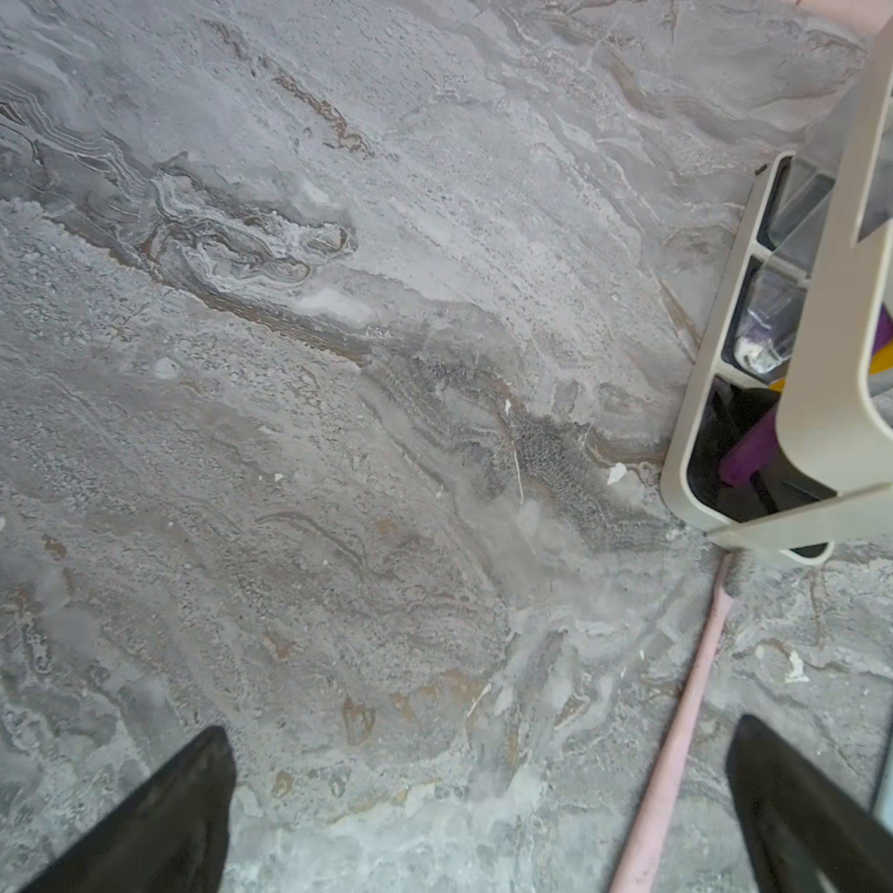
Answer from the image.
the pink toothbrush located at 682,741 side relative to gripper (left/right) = right
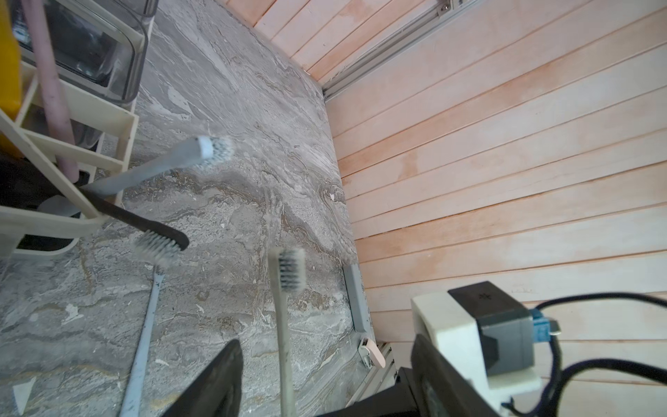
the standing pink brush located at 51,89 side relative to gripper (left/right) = left
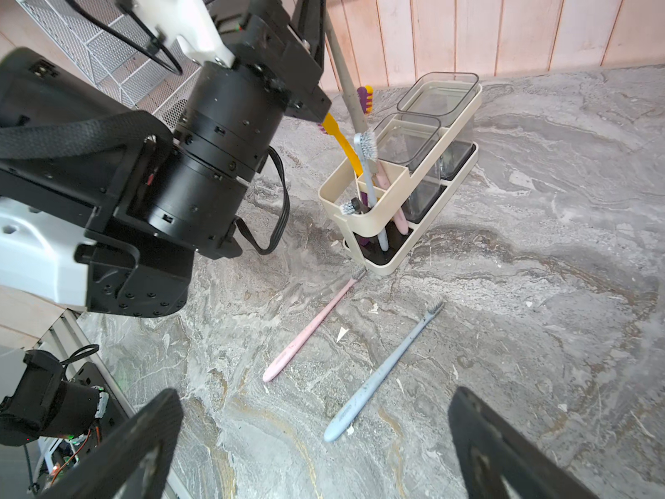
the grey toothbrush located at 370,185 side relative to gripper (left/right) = right
